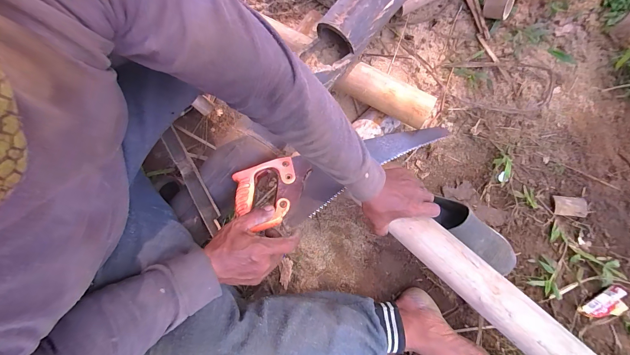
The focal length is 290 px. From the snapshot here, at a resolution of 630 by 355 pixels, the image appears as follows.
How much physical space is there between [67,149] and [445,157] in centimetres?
66.7

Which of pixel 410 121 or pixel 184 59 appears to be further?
pixel 410 121

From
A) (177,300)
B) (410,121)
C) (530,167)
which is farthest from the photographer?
(530,167)

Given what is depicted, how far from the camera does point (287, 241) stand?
424 mm

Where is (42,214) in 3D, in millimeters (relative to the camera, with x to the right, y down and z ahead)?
(-185, 25, 200)

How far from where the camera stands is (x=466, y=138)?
68.2 centimetres

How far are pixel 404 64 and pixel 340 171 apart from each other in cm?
45.2

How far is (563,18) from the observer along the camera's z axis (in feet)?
2.499

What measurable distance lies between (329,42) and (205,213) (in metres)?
0.413

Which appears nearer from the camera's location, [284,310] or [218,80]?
[218,80]

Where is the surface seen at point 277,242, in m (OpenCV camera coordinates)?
(-0.053, 0.094, 0.419)

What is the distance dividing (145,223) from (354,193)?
1.072ft

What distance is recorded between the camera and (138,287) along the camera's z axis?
36.6 cm

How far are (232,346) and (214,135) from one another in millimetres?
459

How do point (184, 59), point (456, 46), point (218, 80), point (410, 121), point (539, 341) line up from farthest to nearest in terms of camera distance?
1. point (456, 46)
2. point (410, 121)
3. point (539, 341)
4. point (218, 80)
5. point (184, 59)

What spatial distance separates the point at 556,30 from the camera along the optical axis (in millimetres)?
748

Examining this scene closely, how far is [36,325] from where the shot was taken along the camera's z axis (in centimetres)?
20.9

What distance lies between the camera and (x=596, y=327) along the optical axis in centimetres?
57.5

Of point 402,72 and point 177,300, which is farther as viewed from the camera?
point 402,72

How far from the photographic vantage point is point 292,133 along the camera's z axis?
0.371m

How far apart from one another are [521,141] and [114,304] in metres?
0.824

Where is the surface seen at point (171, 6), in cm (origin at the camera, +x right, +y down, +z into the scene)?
(-10.5, -12.5, 21.4)

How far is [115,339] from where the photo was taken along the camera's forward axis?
33.1cm
